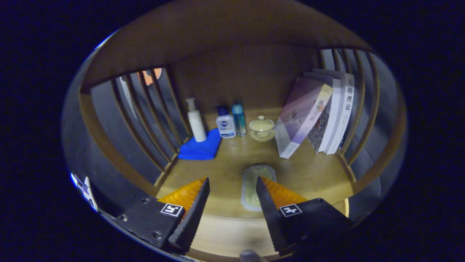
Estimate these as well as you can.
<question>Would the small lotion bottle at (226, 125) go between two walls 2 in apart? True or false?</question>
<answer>false</answer>
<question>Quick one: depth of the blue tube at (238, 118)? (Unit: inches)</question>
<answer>15.0 in.</answer>
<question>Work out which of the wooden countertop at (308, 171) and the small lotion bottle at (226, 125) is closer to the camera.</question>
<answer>The wooden countertop is nearer the lens.</answer>
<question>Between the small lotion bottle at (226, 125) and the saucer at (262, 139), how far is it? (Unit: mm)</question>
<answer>~130 mm</answer>
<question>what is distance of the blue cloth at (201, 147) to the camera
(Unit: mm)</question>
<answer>The depth is 368 mm.</answer>
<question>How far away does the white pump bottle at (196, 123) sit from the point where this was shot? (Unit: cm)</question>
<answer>Looks like 39.1 cm.</answer>
